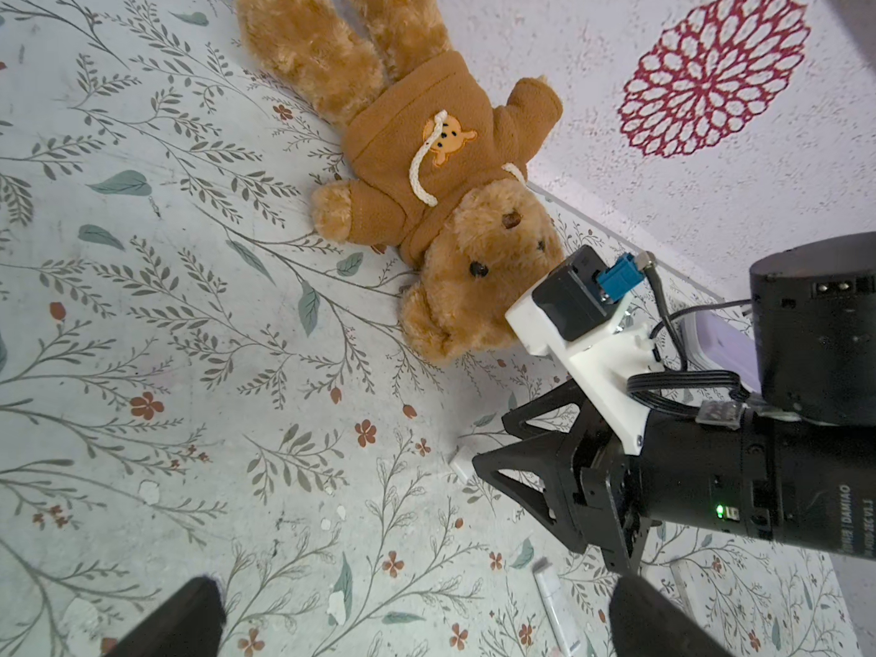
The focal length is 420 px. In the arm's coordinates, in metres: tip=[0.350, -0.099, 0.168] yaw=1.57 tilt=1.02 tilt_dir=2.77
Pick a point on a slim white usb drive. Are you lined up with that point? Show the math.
Slim white usb drive: at (556, 611)
Spot straight below the gripper: (272, 586)
Gap right in the image ≈ 0.201 m
Gap up in the image ≈ -0.019 m
Image right, in the arm's axes = (cos(yaw), sin(yaw)) = (cos(1.57), sin(1.57)) = (0.001, 1.000)
Image up, in the arm's axes = (-sin(yaw), cos(yaw)) = (-1.000, 0.001)
Move = gap right * image right + gap up * image up = 0.201 * (0.001, 1.000) + (-0.019) * (-1.000, 0.001) = (0.019, 0.201) m
New position = tip + move = (0.350, -0.099) + (0.019, 0.201) = (0.369, 0.102) m
Distance to move = sqrt(0.019^2 + 0.201^2) = 0.202 m
Lined up (within 0.02 m)? 0.202 >= 0.02, so no
